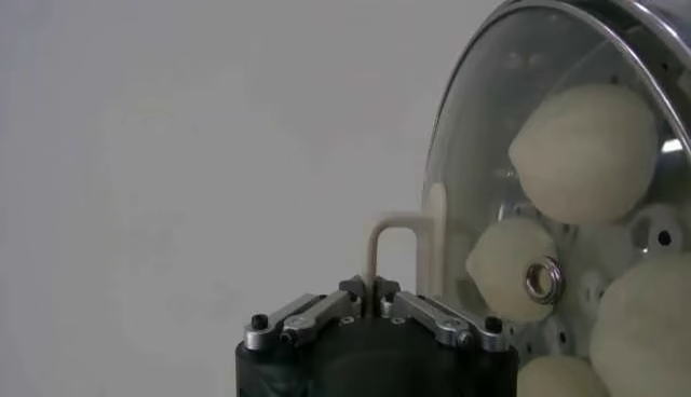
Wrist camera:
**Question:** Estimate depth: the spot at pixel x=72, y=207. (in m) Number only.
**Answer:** 0.502

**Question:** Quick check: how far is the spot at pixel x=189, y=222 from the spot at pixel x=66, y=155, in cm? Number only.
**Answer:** 20.3

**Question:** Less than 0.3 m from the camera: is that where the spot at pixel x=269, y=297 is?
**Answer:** no

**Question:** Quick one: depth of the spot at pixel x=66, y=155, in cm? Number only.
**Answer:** 49.9

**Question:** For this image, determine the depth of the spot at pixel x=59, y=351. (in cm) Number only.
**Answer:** 50.9

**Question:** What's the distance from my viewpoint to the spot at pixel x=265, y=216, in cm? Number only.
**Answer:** 49.5

